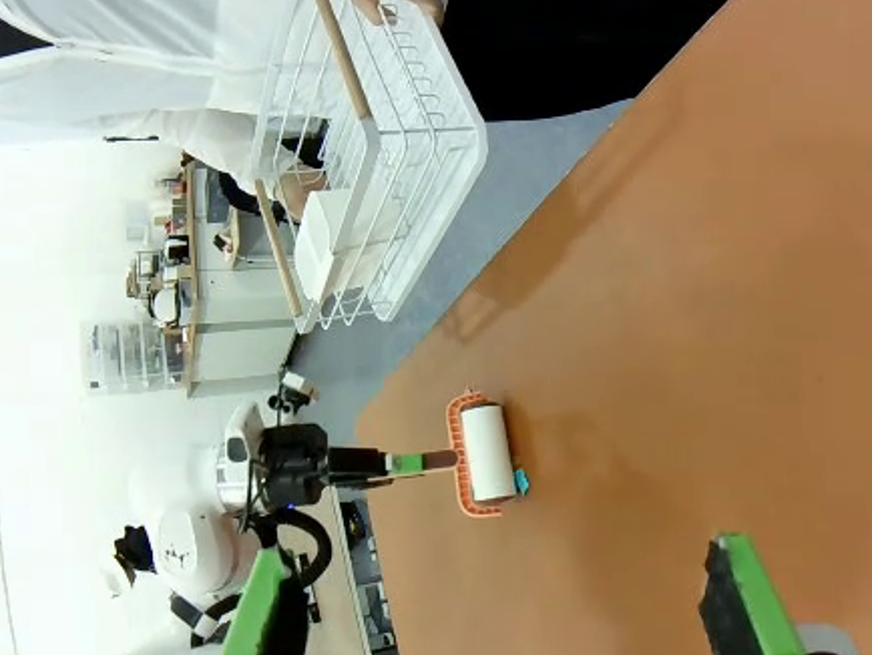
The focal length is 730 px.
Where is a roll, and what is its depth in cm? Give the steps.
Location: (483, 422)
Endpoints: (481, 407), (495, 503)
Size in pixels = √((495 − 481)² + (503 − 407)²) = 97 px
Physical size ≈ 10.6 cm
Depth = focal length × physical size / size in pixels = 730 × 10.6 / 97 = 79.8 cm
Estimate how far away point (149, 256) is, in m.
3.591
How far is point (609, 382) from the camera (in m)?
0.653
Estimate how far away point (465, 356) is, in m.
0.937
